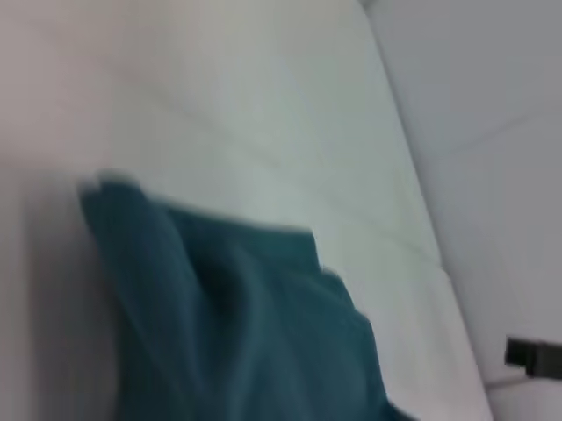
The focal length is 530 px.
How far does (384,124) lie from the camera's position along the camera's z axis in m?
0.851

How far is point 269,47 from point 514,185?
17.73 inches

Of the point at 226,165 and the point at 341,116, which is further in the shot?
the point at 341,116

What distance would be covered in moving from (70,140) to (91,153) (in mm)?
13

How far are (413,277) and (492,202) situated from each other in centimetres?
23.5

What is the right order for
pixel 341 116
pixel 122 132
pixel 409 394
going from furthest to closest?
pixel 341 116, pixel 409 394, pixel 122 132

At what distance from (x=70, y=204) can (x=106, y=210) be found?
0.120 ft

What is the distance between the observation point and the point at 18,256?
0.764 feet

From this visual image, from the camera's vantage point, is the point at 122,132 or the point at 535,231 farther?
the point at 535,231

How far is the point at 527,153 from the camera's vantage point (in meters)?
0.804

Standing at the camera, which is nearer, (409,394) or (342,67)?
(409,394)

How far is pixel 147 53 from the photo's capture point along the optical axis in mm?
382

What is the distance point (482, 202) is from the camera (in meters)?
0.830

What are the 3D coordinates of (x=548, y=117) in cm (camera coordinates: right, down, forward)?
(40.2, -14.4, 79.6)

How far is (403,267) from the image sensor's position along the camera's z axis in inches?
26.02

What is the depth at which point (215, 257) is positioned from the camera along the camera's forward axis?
0.289m

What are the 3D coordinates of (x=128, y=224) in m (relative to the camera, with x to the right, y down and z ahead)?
(-0.065, 0.005, 0.239)

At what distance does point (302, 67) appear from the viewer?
0.639m

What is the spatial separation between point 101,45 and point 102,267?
0.155 metres

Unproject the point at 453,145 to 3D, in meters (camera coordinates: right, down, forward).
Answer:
(0.292, -0.114, 0.883)

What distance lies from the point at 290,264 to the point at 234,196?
66mm

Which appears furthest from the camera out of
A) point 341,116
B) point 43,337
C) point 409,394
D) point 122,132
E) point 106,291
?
point 341,116

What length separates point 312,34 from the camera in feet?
2.373
